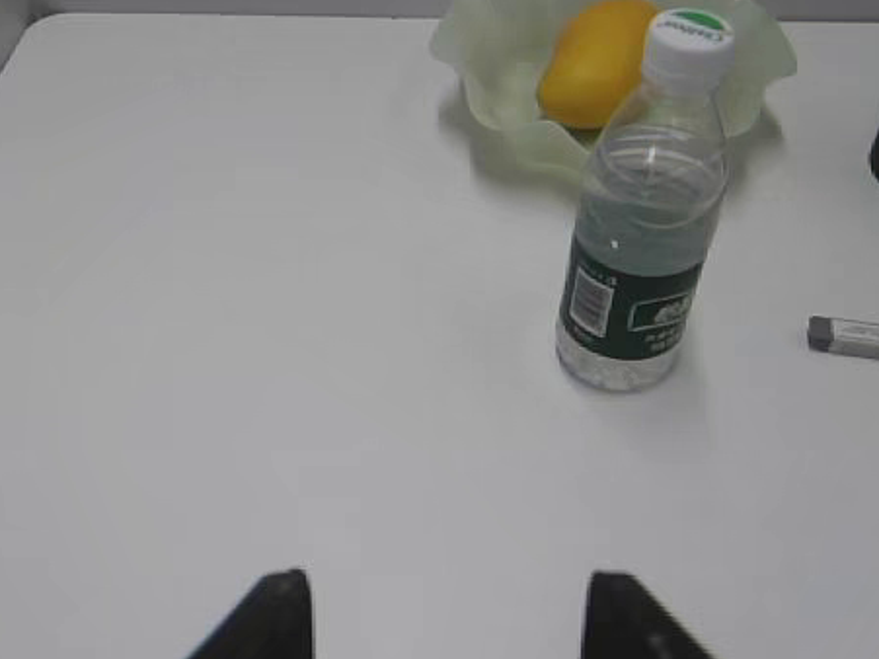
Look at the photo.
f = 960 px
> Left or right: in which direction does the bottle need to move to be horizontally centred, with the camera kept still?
left
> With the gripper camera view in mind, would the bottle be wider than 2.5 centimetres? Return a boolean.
true
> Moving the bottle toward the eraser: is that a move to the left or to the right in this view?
right
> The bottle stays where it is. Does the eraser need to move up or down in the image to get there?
up
